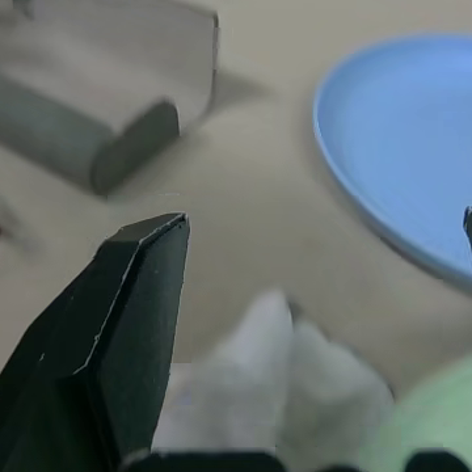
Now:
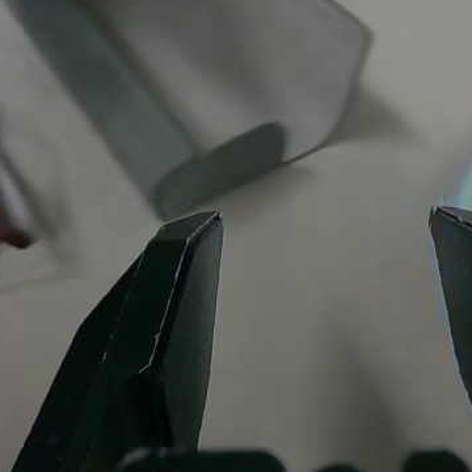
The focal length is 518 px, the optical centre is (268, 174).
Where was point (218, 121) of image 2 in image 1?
[114, 120]
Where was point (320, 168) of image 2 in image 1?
[209, 127]
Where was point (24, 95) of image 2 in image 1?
out of view
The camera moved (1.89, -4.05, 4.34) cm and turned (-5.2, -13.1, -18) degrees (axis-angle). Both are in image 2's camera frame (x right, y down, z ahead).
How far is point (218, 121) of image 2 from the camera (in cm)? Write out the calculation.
Same point in image 1: (114, 120)
Lens distortion: small
Corrected for the turn = (114, 120) rotated by (5.2, 13.1, 18) degrees = (264, 49)
Disparity in y = 49 - 121 = -72 px
Pixels from centre = 49 - 174 = -125 px
Depth = (focal length * move down - pixels from centre * move ahead) / disparity = (518 * (-4.05) - (-125) * 4.34) / (-72) = (-2097.9 - (-542.5)) / (-72) = -1555.4 / (-72) = 21.6 cm
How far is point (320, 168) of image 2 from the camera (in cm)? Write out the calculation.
Same point in image 1: (209, 127)
Lens distortion: small
Corrected for the turn = (209, 127) rotated by (5.2, 13.1, 18) degrees = (351, 82)
Disparity in y = 82 - 168 = -86 px
Pixels from centre = 82 - 174 = -92 px
Depth = (focal length * move down - pixels from centre * move ahead) / disparity = (518 * (-4.05) - (-92) * 4.34) / (-86) = (-2097.9 - (-399.28)) / (-86) = -1698.62 / (-86) = 19.8 cm
